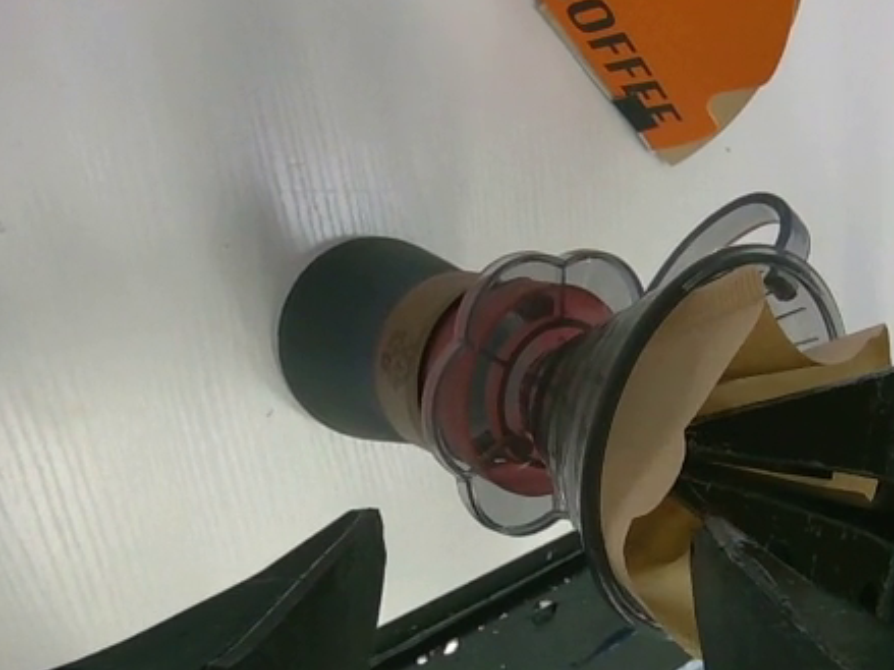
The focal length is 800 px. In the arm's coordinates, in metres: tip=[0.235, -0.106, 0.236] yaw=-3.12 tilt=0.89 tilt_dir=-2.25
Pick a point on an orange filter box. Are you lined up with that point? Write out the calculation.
Orange filter box: pixel (677, 27)
Where the gripper would land, going straight down: (198, 384)
Error right in the image ≈ 0.200 m
Error up in the image ≈ 0.147 m
Image right, in the arm's axes = (cos(yaw), sin(yaw)) = (cos(-3.12), sin(-3.12)) = (-1.000, -0.022)
Image up, in the arm's axes = (-sin(yaw), cos(yaw)) = (0.022, -1.000)
Move = error right × image right + error up × image up = 0.200 × (-1.000, -0.022) + 0.147 × (0.022, -1.000) = (-0.197, -0.151) m
Goal = tip + move = (0.235, -0.106) + (-0.197, -0.151) = (0.038, -0.257) m
Distance to move = √((-0.197)² + (-0.151)²) = 0.248 m
Lined up (within 0.02 m)? 0.248 ≥ 0.02, so no
